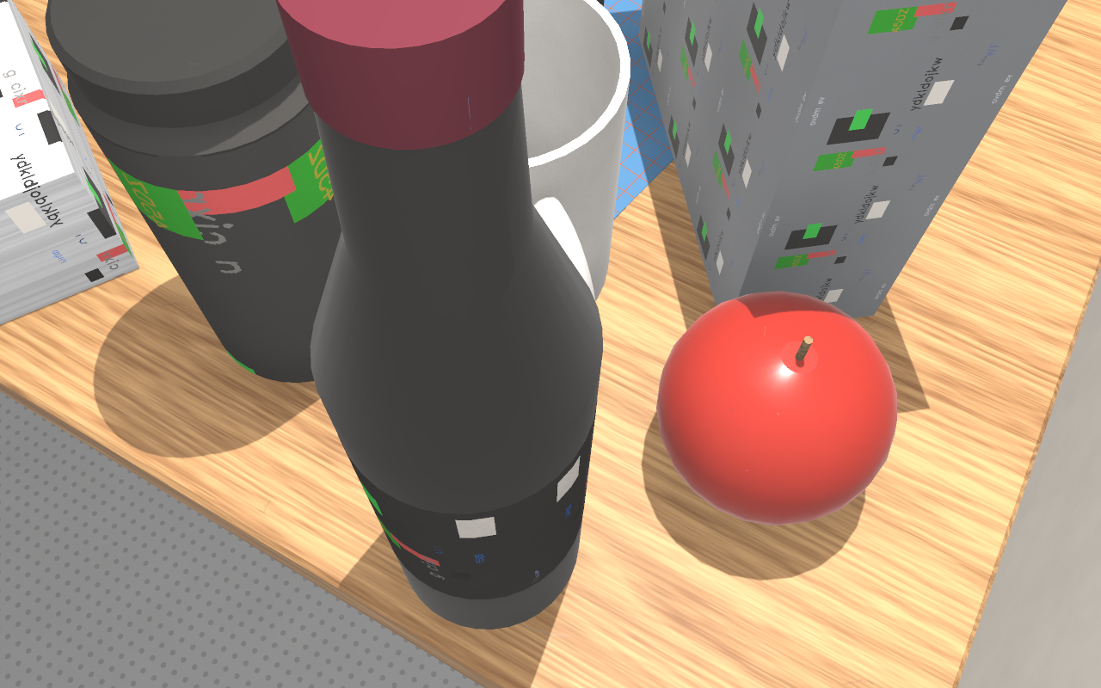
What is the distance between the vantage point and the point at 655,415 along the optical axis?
1.103 ft

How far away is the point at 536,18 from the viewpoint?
12.21 inches

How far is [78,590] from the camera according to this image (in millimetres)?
965

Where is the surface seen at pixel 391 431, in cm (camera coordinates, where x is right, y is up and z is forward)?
(-2.9, -1.6, 17.3)

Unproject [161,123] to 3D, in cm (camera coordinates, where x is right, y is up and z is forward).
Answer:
(-9.1, 5.2, 22.0)

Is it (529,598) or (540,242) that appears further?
(529,598)

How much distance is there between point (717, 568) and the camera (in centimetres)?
31.0

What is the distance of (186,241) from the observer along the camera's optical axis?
0.855 ft

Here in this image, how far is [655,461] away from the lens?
0.328 m

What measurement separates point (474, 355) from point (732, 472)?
13.6cm

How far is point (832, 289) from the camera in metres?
0.332

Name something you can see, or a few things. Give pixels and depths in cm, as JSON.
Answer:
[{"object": "jar", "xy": [212, 158], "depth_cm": 22.9}]

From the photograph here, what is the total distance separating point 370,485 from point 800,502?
0.436ft

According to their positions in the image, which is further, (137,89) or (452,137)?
(137,89)

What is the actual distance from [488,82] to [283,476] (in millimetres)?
238

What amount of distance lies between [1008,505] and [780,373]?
0.115 meters

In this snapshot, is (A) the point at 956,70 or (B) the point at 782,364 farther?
(B) the point at 782,364

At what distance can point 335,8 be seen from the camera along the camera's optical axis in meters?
0.107
